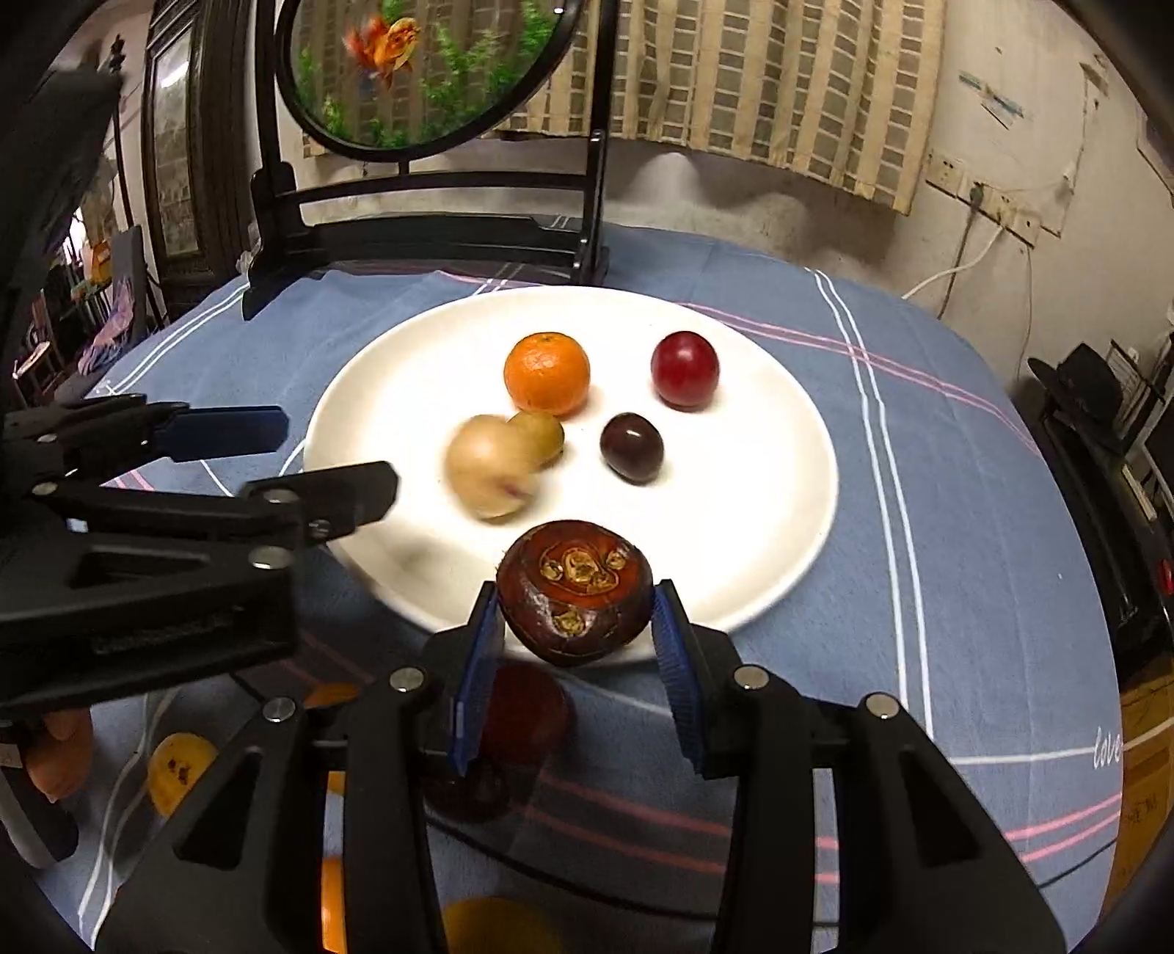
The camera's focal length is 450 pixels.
Which side of centre would the black stand at pixel [295, 246] appear on in a copy of this photo wrongly mirrored left-to-right once, left or right?
Right.

If you had to point to where the black stand at pixel [295, 246] isn't, would you point left or right of centre?
Right.

